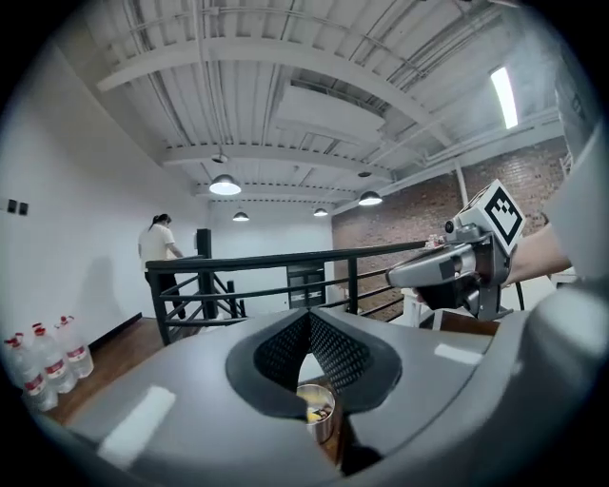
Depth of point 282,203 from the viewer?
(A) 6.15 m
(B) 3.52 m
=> A
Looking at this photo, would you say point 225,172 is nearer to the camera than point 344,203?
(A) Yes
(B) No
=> A
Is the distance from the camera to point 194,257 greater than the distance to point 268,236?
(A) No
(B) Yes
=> A
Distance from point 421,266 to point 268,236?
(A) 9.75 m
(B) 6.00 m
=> B
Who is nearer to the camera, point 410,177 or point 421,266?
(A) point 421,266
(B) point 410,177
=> A
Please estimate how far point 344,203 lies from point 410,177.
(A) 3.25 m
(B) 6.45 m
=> A
